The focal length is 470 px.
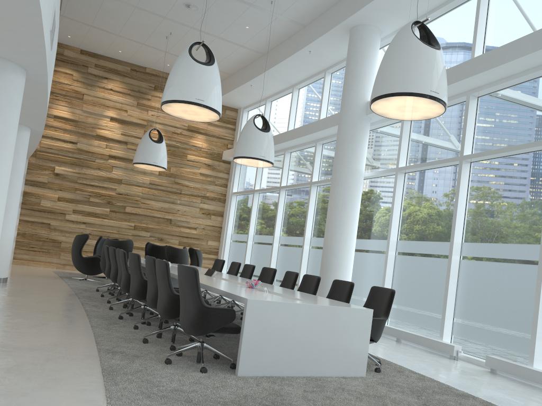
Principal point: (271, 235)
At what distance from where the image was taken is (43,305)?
703cm

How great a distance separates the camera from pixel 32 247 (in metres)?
13.8

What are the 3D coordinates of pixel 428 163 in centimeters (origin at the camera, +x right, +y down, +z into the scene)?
(279, -127, 831)

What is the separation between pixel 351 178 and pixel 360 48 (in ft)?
8.81

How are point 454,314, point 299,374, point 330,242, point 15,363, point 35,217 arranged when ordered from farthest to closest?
1. point 35,217
2. point 330,242
3. point 454,314
4. point 299,374
5. point 15,363

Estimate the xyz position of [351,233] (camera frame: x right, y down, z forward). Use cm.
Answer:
(163, -4, 947)

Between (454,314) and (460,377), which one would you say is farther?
(454,314)

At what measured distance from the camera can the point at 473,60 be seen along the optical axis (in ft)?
23.5

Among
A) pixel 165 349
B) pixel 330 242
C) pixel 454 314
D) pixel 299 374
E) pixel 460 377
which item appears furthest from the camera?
pixel 330 242

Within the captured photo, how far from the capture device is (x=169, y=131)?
50.5ft

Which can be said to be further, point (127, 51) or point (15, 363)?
point (127, 51)

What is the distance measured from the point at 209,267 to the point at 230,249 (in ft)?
3.16

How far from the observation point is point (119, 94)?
14.7 metres

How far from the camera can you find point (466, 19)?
8192 mm

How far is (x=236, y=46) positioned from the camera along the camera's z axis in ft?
41.7

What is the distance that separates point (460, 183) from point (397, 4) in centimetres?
374

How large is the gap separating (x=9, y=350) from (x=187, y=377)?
167cm

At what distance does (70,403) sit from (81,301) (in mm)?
5060

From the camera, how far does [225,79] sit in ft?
49.7

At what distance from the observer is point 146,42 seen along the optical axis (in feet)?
43.2

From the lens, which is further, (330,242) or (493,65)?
(330,242)

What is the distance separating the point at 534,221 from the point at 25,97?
7.66 metres

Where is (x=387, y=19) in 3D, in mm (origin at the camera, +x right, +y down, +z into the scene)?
(2306, -4296, 9317)
